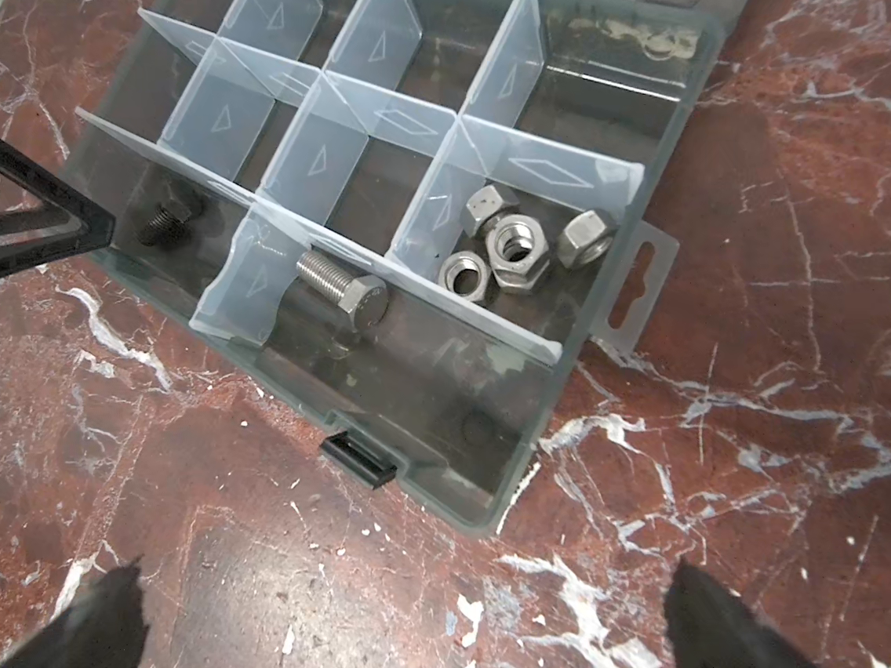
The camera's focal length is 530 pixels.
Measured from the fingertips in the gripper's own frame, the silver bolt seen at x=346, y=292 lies 22 mm left, 27 mm down and 165 mm forward.
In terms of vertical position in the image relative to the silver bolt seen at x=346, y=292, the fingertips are further down.
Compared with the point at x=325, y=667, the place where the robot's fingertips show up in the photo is higher.
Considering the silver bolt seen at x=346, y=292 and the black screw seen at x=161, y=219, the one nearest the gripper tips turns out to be the silver bolt.
